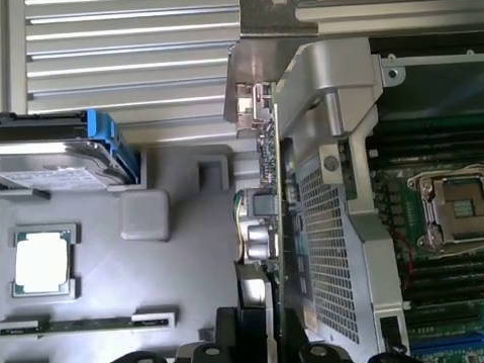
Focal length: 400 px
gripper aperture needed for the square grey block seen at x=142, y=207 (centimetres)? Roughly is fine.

around 3 centimetres

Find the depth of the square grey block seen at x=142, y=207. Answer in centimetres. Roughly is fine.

around 23 centimetres

